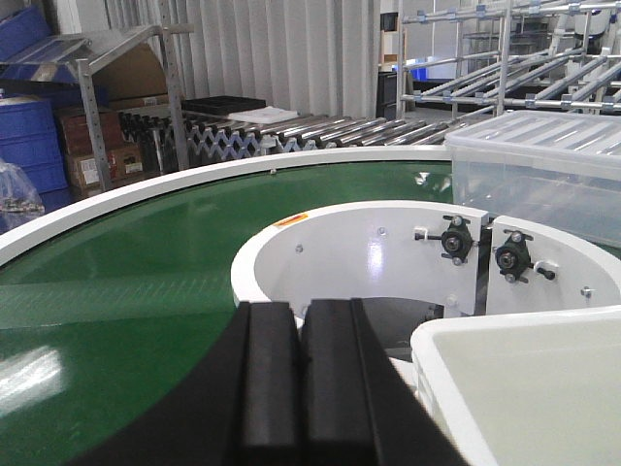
### I need to know if the belt at pixel (127, 273) is closer than 2 m to the camera. Return JSON.
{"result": true}

### I need to know if the box at pixel (437, 350) is closer than 0.18 m to the camera. Return JSON.
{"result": false}

### I need to know if point (126, 377) is closer than 1 m to the camera. Return JSON.
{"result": true}

### I need to know if point (336, 25) is closer than 5 m to the camera. Return JSON.
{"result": true}

### I need to know if point (135, 398) is closer than 0.31 m to the camera. Return JSON.
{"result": false}

### I need to know if point (330, 245) is closer than 0.5 m to the camera. Return JSON.
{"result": false}

### Of point (277, 355) and point (81, 249), which sits deeper in the scene? Return JSON.
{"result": "point (81, 249)"}

